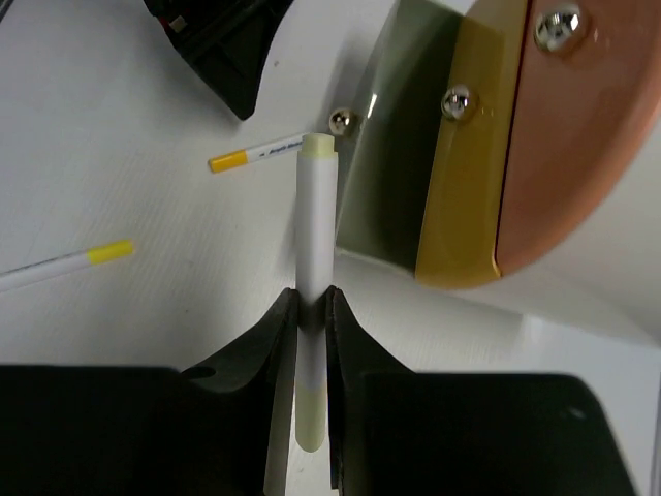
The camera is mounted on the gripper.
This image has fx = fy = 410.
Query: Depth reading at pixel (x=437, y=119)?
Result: Approx. 0.299 metres.
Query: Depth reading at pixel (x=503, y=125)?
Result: Approx. 0.213 metres.
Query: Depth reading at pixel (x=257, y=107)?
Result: Approx. 0.361 metres.
